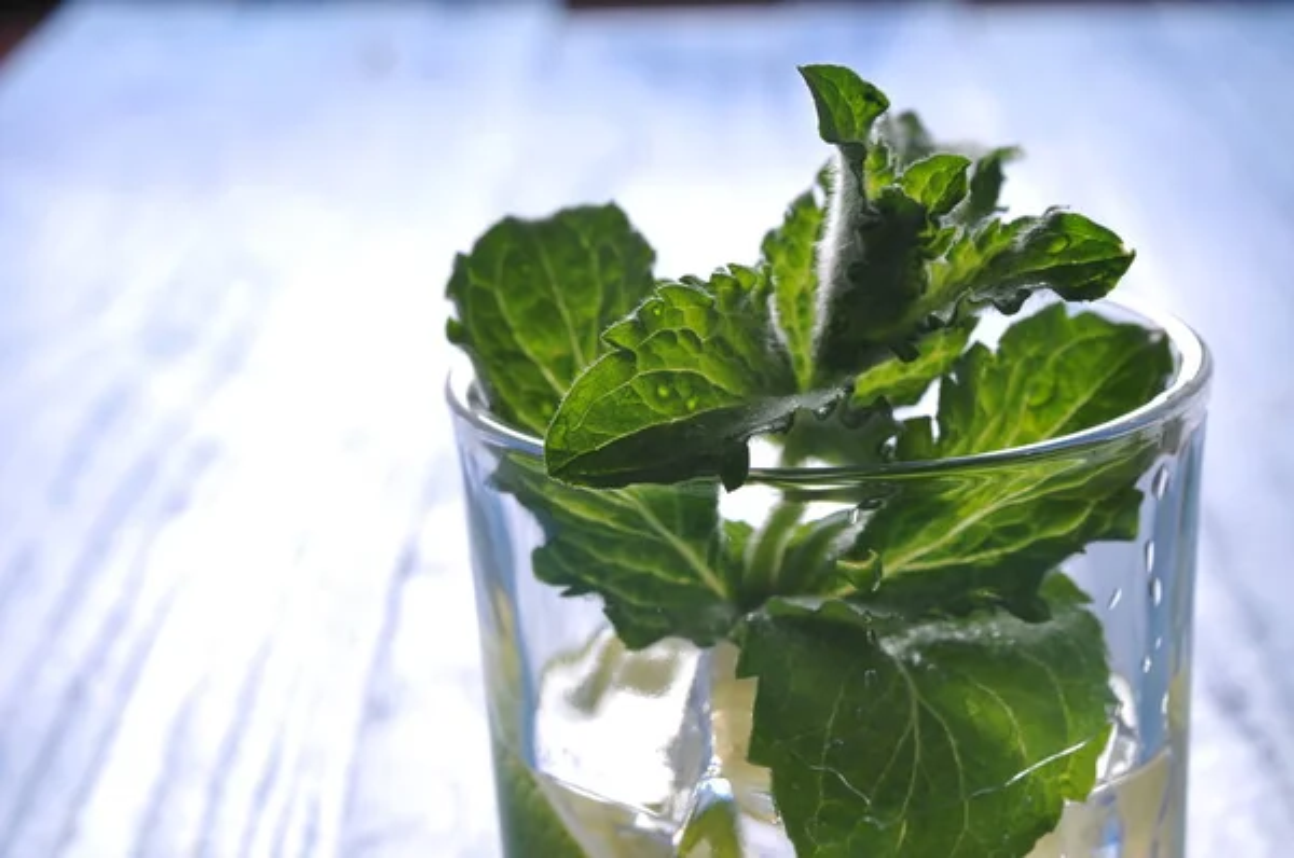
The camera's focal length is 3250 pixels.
Q1. At what distance from the camera does the green leaf located at 1031,490 appear? Tell me briefly.
A1. Depth: 12.8 inches.

Q2. Looking at this photo, what's the depth of the mint sprig located at 818,305? Answer in a sentence.
A2. The depth is 13.1 inches.

Q3. Quick one: depth of the glass rim located at 1021,453? Tell me briefly.
A3. About 12.5 inches from the camera.

Q4. How long would a straight line from the green leaf located at 1031,490 to the mint sprig located at 818,305 be? Tell me briefly.
A4. approx 1.2 inches

Q5. Camera distance of the spot at 557,559? Answer in a sentence.
A5. The spot at 557,559 sits about 13.3 inches away.

Q6. what is distance of the spot at 1172,449 to the camera
Tell me briefly.
A6. Depth: 13.2 inches.

